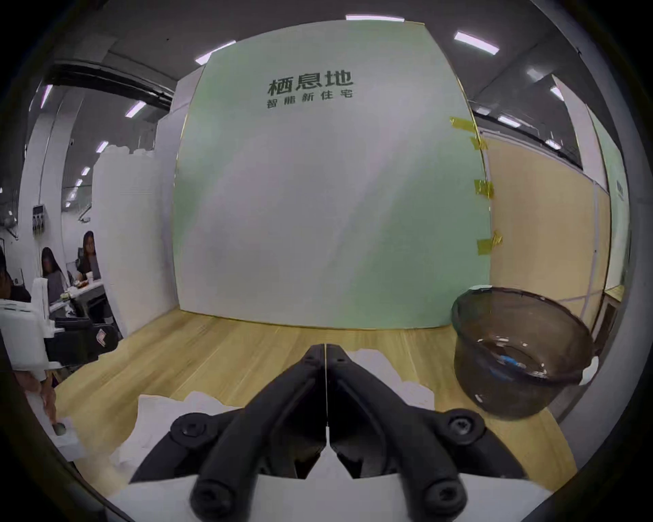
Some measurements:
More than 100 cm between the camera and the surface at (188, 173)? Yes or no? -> no
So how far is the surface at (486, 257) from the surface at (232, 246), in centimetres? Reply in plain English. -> roughly 81.5 cm
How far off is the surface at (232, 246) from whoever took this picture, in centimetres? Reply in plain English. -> Close to 58.3 cm.
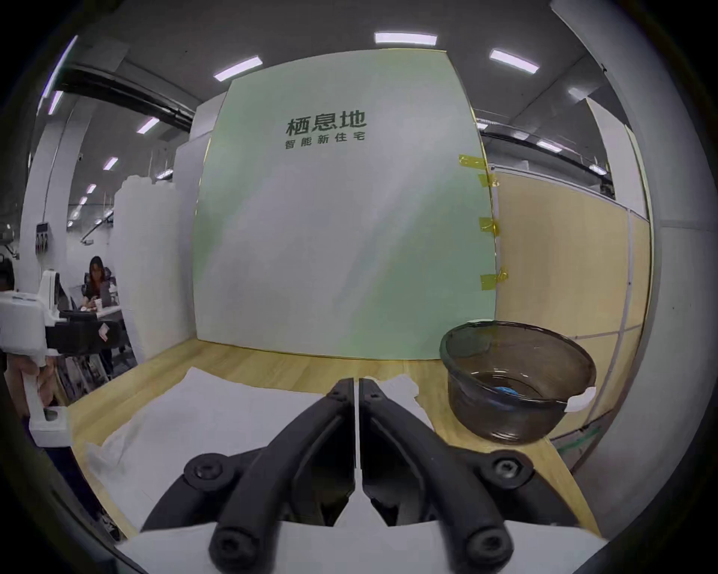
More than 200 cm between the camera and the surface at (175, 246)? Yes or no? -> no
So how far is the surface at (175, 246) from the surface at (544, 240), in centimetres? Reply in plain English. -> roughly 146.4 cm
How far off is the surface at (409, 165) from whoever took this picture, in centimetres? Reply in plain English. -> Close to 61.9 cm.
